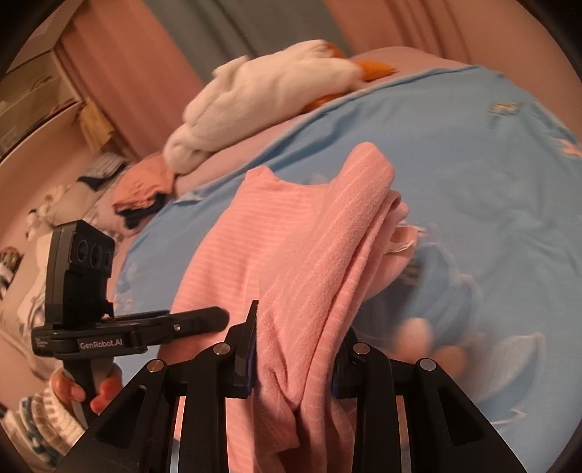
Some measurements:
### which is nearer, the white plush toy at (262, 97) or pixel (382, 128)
pixel (382, 128)

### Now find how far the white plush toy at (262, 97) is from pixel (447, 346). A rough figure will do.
roughly 56 cm

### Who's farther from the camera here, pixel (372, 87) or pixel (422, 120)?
pixel (372, 87)

